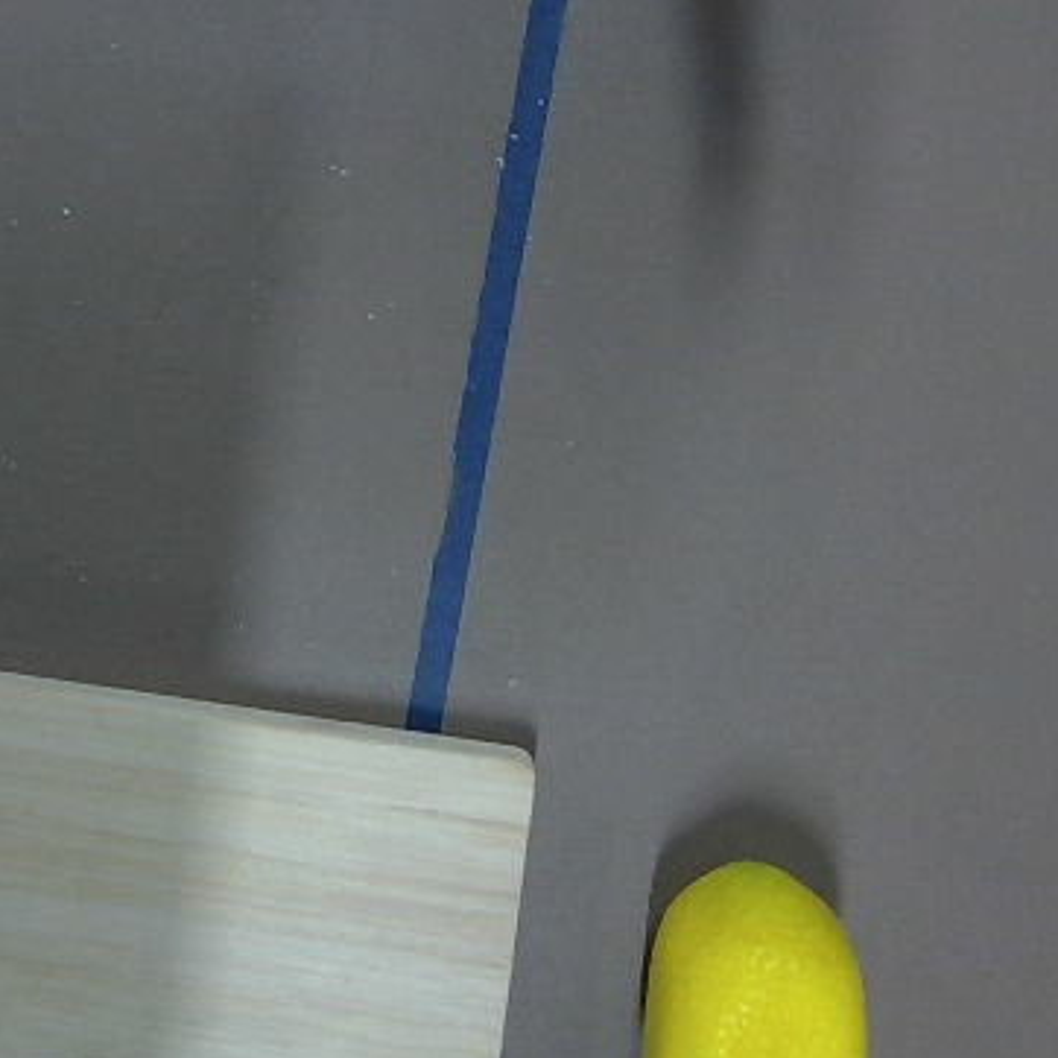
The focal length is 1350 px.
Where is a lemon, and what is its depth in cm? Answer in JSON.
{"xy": [755, 977], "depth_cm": 33.4}
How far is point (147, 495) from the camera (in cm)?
38.0
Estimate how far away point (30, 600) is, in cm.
38.1
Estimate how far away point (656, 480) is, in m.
0.37
